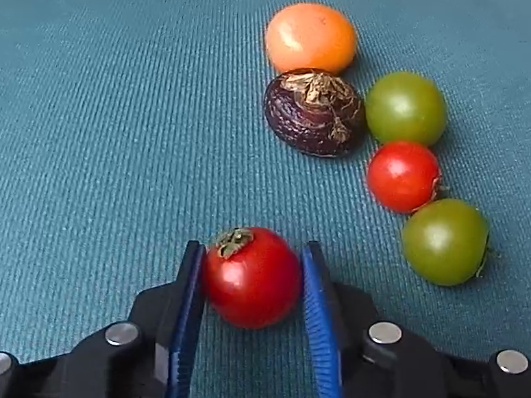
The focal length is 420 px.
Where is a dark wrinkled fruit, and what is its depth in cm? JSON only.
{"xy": [313, 110], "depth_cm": 15.9}
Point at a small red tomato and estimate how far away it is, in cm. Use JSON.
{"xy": [252, 274], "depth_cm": 10.8}
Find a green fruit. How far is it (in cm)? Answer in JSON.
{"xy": [446, 237], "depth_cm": 12.3}
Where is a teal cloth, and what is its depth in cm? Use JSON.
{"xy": [12, 159], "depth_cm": 15.4}
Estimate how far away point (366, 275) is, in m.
0.136
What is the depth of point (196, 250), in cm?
11.5
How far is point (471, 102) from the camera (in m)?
0.201
